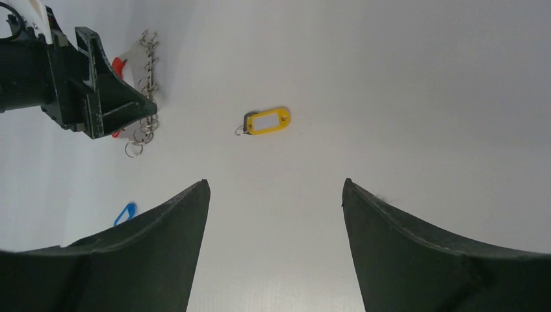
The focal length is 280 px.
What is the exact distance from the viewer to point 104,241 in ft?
0.238

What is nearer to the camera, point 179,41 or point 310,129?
point 310,129

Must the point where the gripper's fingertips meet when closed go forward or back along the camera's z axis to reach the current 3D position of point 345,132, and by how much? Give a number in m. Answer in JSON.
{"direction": "forward", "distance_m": 0.114}

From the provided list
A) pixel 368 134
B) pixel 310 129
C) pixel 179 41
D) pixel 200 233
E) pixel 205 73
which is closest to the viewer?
pixel 200 233

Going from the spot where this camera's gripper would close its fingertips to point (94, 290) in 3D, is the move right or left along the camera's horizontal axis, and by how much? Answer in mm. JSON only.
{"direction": "left", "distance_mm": 36}

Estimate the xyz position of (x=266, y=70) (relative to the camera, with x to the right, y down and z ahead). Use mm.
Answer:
(-12, -93, 304)

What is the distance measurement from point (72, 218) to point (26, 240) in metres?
0.128

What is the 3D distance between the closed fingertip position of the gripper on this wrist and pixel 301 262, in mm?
149

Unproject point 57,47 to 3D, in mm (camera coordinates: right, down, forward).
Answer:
(-187, -92, 235)

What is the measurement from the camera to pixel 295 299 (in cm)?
26.8

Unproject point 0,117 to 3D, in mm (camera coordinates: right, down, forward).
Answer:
(-542, -76, 542)

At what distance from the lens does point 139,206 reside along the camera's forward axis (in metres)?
0.366

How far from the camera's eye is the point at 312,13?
0.945 ft

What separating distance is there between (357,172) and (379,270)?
0.166 meters

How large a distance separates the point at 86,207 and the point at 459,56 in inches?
19.47

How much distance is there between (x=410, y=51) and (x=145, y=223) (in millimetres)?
250

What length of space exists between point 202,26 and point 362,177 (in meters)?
0.266

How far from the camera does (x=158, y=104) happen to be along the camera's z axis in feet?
1.207

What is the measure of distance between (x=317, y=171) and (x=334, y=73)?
0.097 metres

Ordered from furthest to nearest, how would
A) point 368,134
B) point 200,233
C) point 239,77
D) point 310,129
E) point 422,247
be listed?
point 239,77 > point 310,129 > point 368,134 > point 200,233 > point 422,247

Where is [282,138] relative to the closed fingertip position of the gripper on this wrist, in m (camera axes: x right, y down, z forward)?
(0.006, -0.035, 0.140)

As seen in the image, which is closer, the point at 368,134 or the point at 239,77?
the point at 368,134

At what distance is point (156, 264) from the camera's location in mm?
85

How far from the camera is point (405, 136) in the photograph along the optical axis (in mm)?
241

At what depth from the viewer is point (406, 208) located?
23.6 cm

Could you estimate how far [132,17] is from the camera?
1.333 feet
